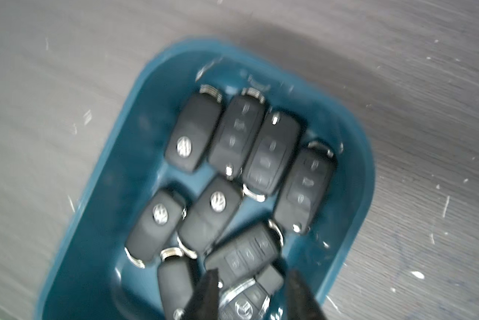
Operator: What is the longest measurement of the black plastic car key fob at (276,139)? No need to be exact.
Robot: 3 inches
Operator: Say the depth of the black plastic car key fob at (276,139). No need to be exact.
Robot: 8 inches
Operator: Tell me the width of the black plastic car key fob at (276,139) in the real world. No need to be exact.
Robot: 1 inch
